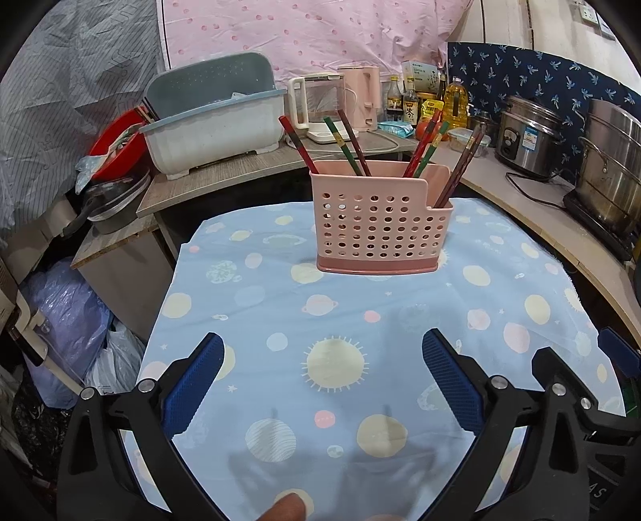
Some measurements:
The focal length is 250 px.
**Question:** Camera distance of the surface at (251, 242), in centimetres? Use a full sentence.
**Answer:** From where the picture was taken, the surface at (251, 242) is about 41.8 centimeters away.

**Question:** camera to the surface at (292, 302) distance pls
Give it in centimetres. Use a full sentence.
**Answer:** The camera depth at the surface at (292, 302) is 31.4 centimeters.

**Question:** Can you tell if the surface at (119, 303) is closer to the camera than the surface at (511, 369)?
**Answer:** No

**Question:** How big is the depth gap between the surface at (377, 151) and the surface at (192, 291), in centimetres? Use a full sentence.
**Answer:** The depth gap between the surface at (192, 291) and the farther surface at (377, 151) is 24.2 centimeters.

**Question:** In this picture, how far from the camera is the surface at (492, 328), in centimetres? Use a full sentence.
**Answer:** From the viewpoint of this photo, the surface at (492, 328) is 25.5 centimeters away.

